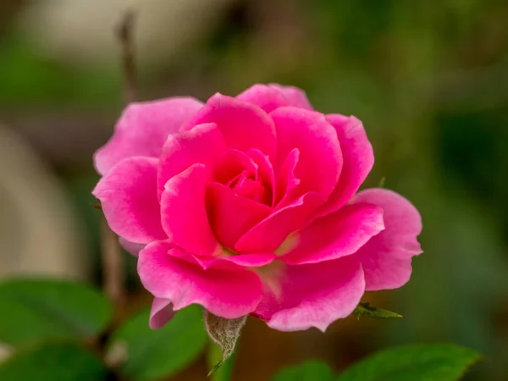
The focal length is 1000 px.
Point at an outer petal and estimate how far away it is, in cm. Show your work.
Pixel: (197, 283)
Edge pixels: (138, 264), (258, 302)
Apparent size = sqrt((258 - 138)**2 + (302 - 264)**2) = 126 px
Physical size ~ 2.2 cm
Depth = focal length * physical size / apparent size = 1000 * 2.2 / 126 = 17.5 cm
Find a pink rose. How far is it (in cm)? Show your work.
Pixel: (253, 207)
Edge pixels: (96, 161), (418, 252)
Apparent size = sqrt((418 - 96)**2 + (252 - 161)**2) = 335 px
Physical size ~ 6.3 cm
Depth = focal length * physical size / apparent size = 1000 * 6.3 / 335 = 18.8 cm
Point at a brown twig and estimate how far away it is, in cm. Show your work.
Pixel: (107, 234)
Edge pixels: (119, 312), (129, 10)
Apparent size = sqrt((129 - 119)**2 + (312 - 10)**2) = 302 px
Physical size ~ 8.2 cm
Depth = focal length * physical size / apparent size = 1000 * 8.2 / 302 = 27.2 cm
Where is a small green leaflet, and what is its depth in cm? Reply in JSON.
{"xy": [373, 311], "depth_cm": 17.7}
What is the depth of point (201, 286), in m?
0.176
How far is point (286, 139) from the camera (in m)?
0.192
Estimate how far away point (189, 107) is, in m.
0.204
